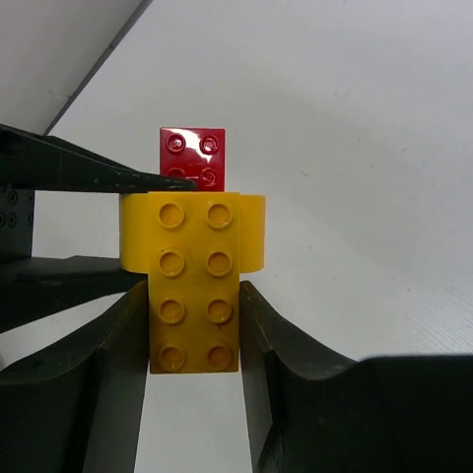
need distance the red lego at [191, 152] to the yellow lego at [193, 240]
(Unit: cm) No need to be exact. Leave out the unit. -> 6
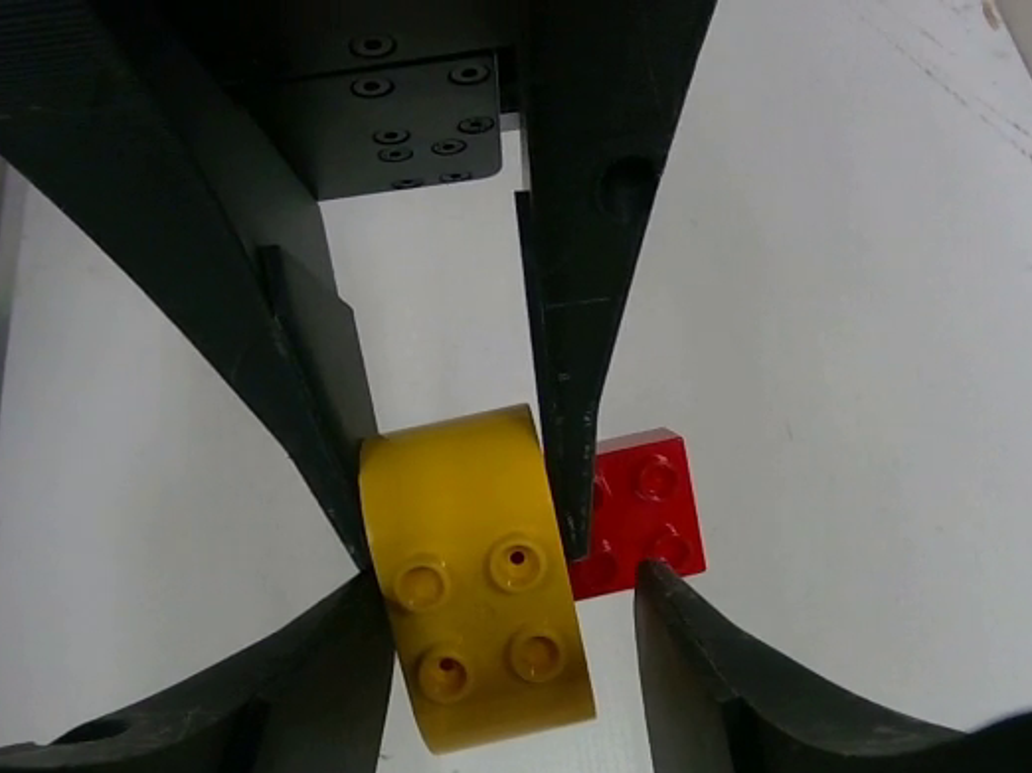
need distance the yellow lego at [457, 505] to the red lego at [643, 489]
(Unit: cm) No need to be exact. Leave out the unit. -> 5
